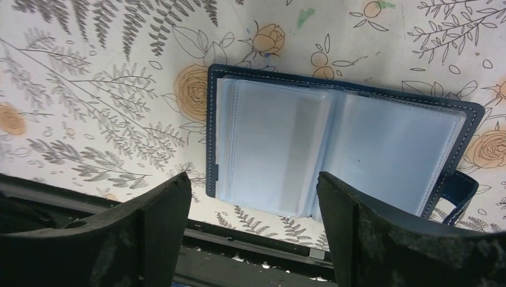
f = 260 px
### How big is the sideways gap from the hand to the wallet at (298, 125), and which way?
27 millimetres right.

### Forward distance along the gripper's axis, fingertips to the wallet at (298, 125)?
29 millimetres or so.

